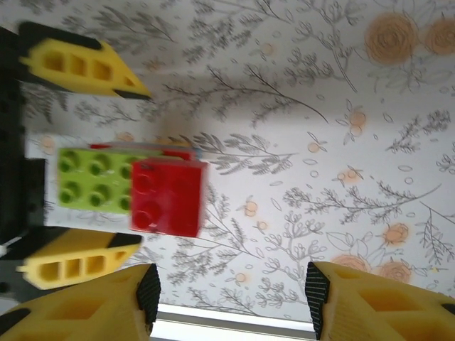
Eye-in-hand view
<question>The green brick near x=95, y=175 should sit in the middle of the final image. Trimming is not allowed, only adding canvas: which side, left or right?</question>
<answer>Left</answer>
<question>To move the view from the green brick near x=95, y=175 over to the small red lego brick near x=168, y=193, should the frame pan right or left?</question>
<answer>Right</answer>
